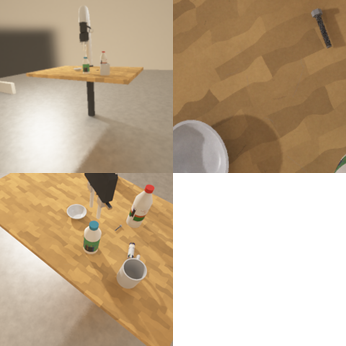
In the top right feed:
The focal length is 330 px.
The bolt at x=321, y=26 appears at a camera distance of 0.318 m.
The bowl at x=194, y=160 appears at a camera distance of 0.354 m.
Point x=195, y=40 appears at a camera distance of 0.369 m.
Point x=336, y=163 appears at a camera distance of 0.309 m.
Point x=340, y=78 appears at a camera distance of 0.314 m.
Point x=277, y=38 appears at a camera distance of 0.338 m.
